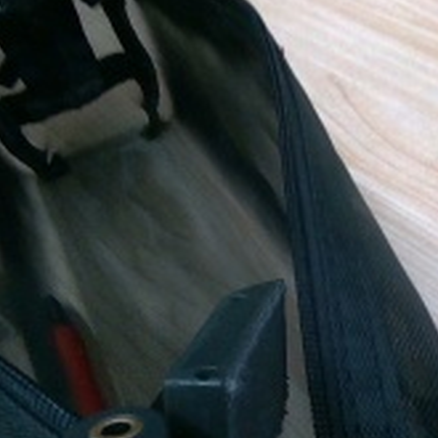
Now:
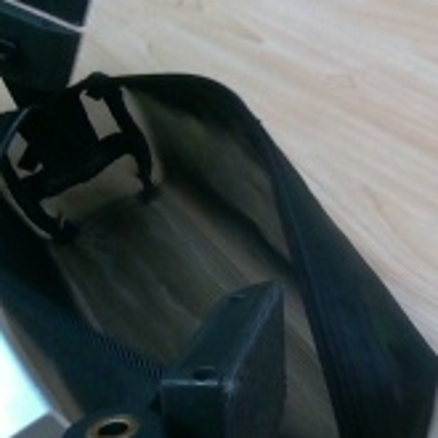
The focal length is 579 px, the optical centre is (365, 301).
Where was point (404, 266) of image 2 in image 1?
[373, 154]
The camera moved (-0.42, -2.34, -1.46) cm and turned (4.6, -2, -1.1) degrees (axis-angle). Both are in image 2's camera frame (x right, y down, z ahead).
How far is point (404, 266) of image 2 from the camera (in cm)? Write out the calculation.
Match in image 1: (373, 154)
Lens distortion: small
Corrected for the turn = (373, 154) rotated by (-4.6, 2, 1.1) degrees = (395, 203)
Parallax in y = 203 - 266 = -63 px
Pixels from centre = 203 - 301 = -98 px
Depth = (focal length * move down - pixels from centre * move ahead) / parallax = (579 * (-2.34) - (-98) * (-1.46)) / (-63) = (-1354.86 - 143.08) / (-63) = -1497.94 / (-63) = 23.8 cm
